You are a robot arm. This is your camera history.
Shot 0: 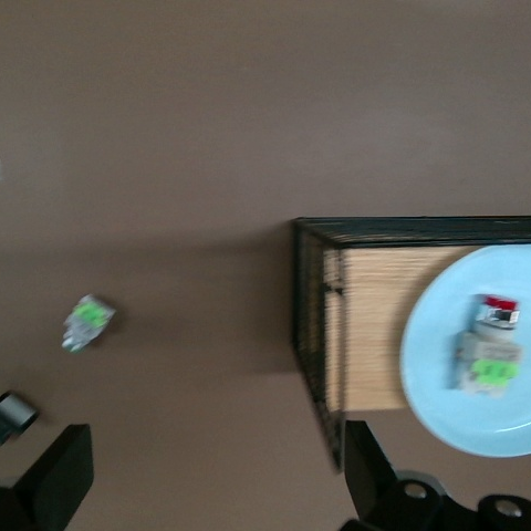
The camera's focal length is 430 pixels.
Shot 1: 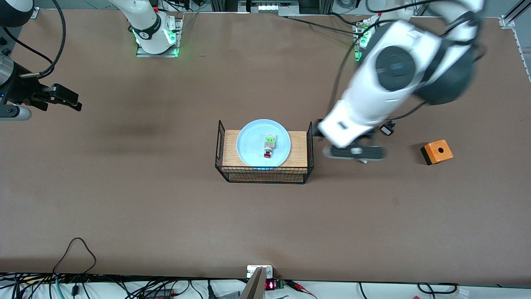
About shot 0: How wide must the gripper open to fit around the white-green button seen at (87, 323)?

4.1 cm

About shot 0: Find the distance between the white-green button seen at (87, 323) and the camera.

49.0 cm

